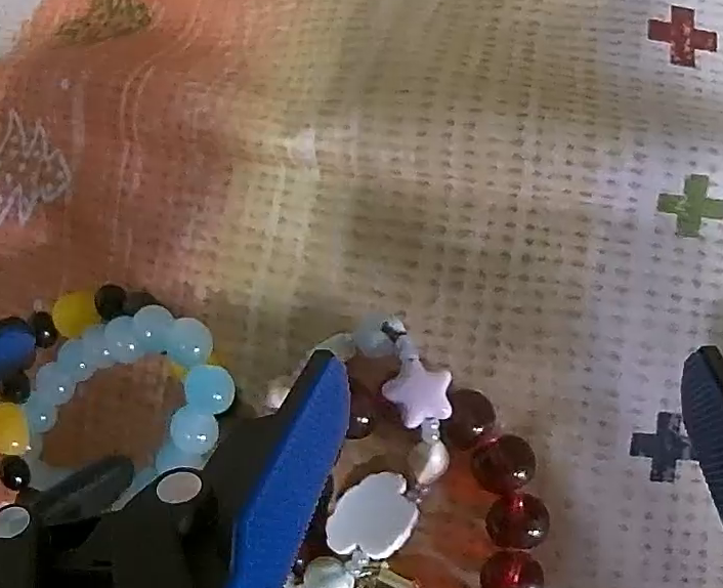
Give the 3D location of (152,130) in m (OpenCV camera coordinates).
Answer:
(-0.061, -0.043, 0.168)

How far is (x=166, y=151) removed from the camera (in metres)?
0.169

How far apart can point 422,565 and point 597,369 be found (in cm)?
6.1

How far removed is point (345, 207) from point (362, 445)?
0.057 meters

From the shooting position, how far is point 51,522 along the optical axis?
0.279ft

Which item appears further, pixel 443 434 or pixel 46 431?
pixel 46 431

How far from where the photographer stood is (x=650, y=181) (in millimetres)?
133

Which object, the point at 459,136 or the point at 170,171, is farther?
the point at 170,171

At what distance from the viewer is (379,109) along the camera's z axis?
0.501 ft

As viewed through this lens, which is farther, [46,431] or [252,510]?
[46,431]

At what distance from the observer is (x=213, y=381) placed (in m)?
0.145

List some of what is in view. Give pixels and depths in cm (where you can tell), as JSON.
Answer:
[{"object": "dark red bead bracelet", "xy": [501, 530]}, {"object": "striped patterned cloth", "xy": [529, 3], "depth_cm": 15.6}]

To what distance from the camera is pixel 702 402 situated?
3.95 inches

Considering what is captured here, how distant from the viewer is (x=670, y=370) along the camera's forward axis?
129 mm

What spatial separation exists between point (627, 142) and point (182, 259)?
0.118 metres

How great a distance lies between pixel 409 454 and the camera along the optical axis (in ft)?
0.463

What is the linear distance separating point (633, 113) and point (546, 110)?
0.022m

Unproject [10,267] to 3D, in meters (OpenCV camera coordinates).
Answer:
(-0.113, -0.004, 0.179)
